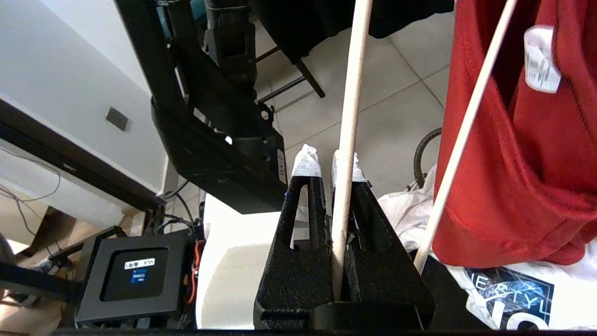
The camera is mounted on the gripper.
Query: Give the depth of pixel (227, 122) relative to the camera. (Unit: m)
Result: 0.3m
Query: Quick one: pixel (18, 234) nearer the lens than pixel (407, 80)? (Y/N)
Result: N
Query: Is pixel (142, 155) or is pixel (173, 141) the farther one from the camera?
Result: pixel (142, 155)
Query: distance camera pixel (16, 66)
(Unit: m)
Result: 1.0m
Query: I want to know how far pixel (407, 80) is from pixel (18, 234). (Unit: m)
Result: 2.0m
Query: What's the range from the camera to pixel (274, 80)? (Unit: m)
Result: 1.6m
